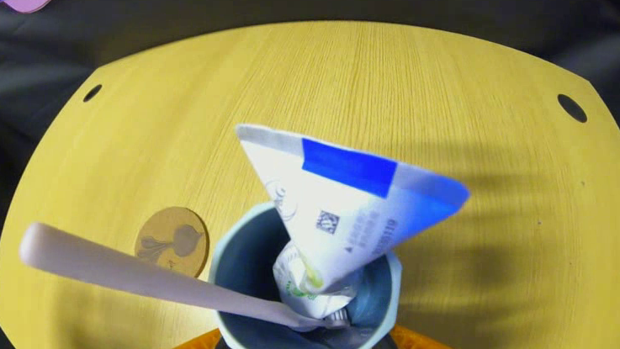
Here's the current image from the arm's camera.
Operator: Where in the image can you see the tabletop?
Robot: (519, 243)
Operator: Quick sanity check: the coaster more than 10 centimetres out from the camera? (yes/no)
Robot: Yes.
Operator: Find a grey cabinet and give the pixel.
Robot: Grey cabinet not found.
